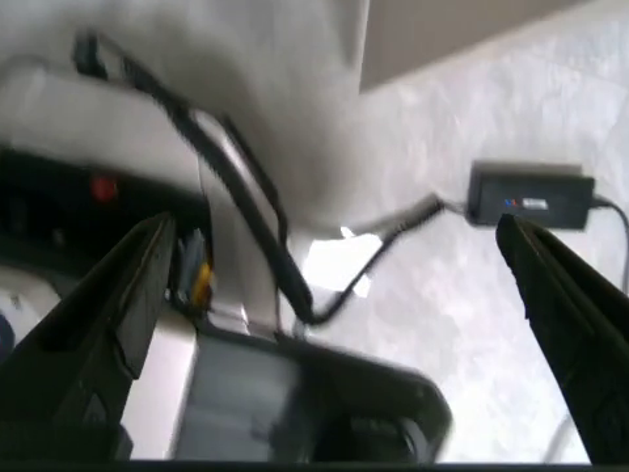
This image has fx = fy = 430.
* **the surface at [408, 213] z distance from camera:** 82.2cm
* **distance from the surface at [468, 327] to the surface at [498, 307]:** 7.2cm
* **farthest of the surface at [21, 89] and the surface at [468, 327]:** the surface at [468, 327]
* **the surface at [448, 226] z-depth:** 82.9cm
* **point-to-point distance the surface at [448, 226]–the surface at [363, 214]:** 16.2cm
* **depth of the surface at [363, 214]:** 82.4cm
